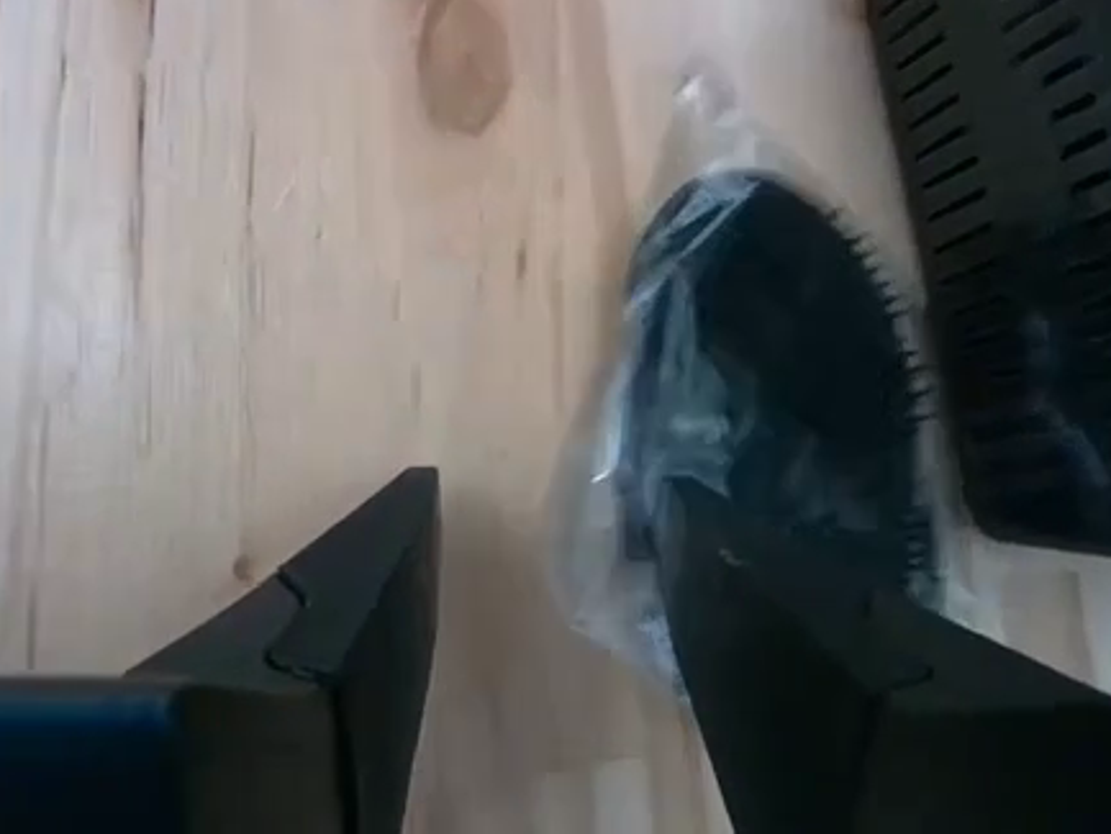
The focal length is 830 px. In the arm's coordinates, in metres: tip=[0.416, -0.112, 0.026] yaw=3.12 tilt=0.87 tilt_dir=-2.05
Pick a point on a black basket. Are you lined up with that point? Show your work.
Black basket: at (1096, 239)
Spot straight below the gripper: (497, 544)
Error right in the picture ≈ 0.081 m
Error up in the picture ≈ 0.047 m
Picture right, in the arm's axes = (cos(yaw), sin(yaw)) = (cos(3.12), sin(3.12)) = (-1.000, 0.022)
Picture up, in the arm's axes = (-sin(yaw), cos(yaw)) = (-0.022, -1.000)
Move = error right · picture right + error up · picture up = 0.081 · (-1.000, 0.022) + 0.047 · (-0.022, -1.000) = (-0.082, -0.045) m
Target = tip + move = (0.416, -0.112) + (-0.082, -0.045) = (0.334, -0.157) m
Length of the move = √((-0.082)² + (-0.045)²) = 0.094 m
Lined up (within 0.02 m)? 0.094 ≥ 0.02, so no
